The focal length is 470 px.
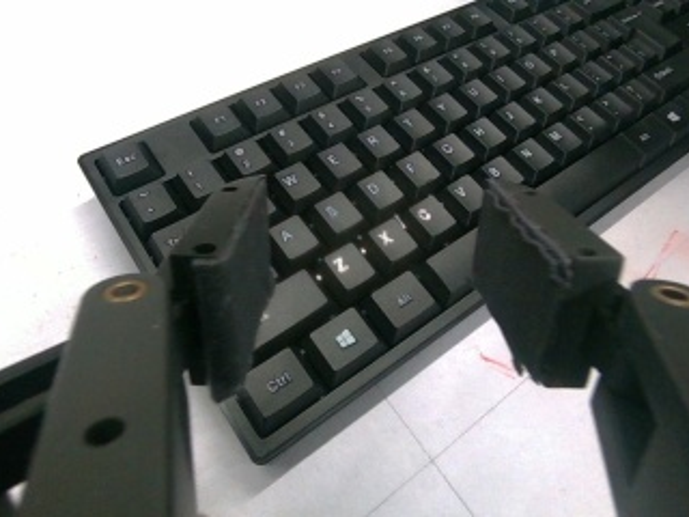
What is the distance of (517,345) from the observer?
0.093 meters

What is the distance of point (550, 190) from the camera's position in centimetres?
18.4

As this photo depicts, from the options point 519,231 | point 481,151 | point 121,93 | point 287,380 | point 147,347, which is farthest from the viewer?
point 121,93

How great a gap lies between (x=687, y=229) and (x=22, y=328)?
0.868 ft

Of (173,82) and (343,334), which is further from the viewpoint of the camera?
(173,82)

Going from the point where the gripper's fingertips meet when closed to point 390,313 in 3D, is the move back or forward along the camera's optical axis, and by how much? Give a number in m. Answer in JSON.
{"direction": "forward", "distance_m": 0.041}

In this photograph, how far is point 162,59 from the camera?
22.5 centimetres

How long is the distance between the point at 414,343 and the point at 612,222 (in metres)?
0.116

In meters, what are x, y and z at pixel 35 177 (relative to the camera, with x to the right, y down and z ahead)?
(-0.122, -0.032, 0.182)

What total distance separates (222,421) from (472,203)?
11.5 cm

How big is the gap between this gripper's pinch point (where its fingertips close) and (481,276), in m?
0.029

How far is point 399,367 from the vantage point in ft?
0.483

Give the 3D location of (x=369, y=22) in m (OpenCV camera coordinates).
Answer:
(0.014, -0.131, 0.259)

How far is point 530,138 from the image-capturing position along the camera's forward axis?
7.63 inches

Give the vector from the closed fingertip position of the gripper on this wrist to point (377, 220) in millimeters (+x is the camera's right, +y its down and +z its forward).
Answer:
(8, -9, 61)

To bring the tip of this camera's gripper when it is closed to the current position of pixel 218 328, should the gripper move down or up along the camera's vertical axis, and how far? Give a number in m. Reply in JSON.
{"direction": "down", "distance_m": 0.017}

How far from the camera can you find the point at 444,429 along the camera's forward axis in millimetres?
150

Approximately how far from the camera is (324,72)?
0.200 m

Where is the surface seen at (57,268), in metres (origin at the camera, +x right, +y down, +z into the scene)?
(-0.102, 0.003, 0.164)

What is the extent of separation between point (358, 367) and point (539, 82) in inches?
6.33

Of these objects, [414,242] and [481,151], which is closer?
[414,242]

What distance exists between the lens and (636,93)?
0.712ft

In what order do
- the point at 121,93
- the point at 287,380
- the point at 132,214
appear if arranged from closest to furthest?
the point at 287,380 → the point at 132,214 → the point at 121,93

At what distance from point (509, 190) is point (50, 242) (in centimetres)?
15.8

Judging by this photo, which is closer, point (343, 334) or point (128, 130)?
point (343, 334)

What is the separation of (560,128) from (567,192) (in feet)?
0.110

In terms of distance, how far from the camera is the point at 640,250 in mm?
196
